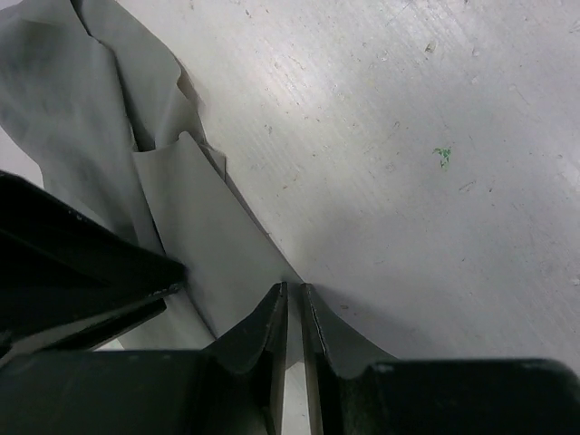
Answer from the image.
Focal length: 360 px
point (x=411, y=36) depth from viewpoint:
112 mm.
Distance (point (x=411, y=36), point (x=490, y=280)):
83 mm.
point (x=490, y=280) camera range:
116 mm.
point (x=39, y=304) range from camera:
118 mm.
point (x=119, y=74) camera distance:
177 mm.
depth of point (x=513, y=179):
107 mm.
